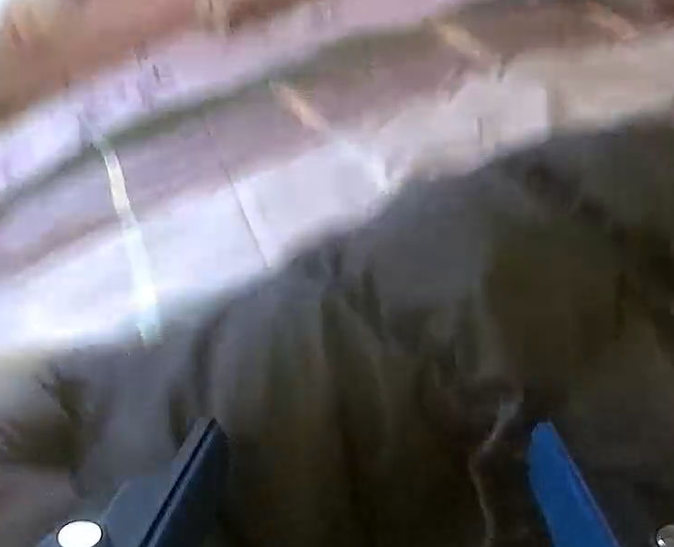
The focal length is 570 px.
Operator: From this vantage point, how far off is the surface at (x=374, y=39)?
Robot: The depth is 64.0cm.
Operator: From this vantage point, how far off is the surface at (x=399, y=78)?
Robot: The depth is 56.0cm.
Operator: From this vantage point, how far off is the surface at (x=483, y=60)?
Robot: The depth is 53.7cm.
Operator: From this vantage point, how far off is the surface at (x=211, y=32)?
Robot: The depth is 86.9cm.
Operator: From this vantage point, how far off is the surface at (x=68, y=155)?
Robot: The depth is 63.3cm.
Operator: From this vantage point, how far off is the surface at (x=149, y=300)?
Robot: The depth is 39.5cm.
